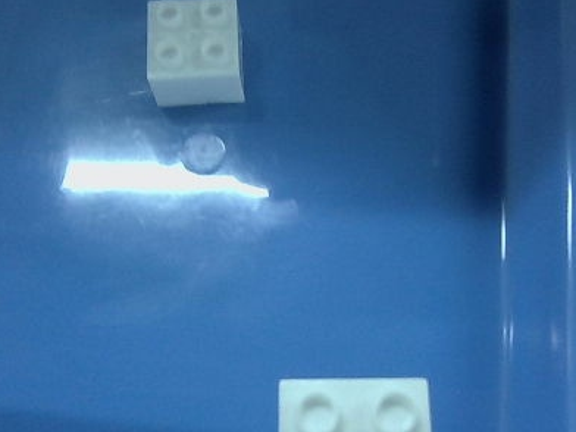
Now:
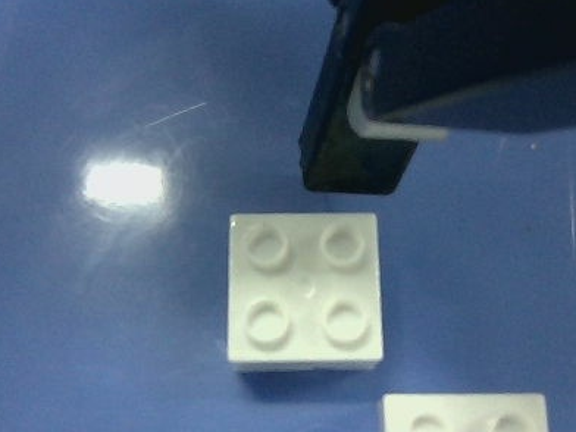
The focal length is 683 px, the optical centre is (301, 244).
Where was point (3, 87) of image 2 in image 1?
out of view
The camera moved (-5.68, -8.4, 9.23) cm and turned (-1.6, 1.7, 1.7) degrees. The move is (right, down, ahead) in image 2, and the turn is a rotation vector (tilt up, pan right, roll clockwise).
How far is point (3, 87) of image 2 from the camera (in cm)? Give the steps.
Match in image 1: out of view, so can't triangulate
Depth ≈ 17.8 cm
